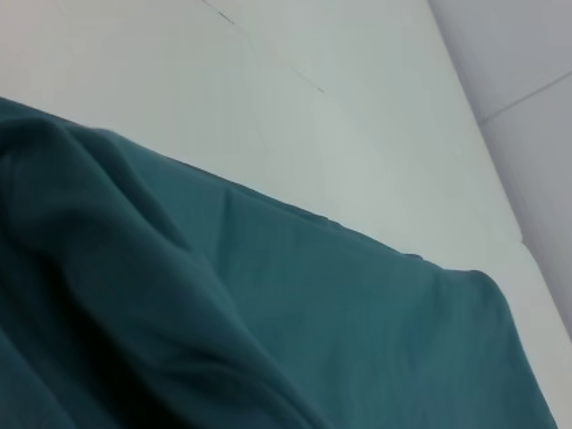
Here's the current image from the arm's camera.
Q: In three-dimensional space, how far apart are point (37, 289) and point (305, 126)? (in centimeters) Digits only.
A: 31.9
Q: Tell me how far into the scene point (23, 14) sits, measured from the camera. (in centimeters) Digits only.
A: 32.9
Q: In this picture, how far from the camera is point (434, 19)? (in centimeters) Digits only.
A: 115.2
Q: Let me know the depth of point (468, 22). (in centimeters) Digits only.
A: 112.8
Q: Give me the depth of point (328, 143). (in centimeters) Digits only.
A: 56.2
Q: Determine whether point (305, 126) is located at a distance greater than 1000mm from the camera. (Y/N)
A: N.
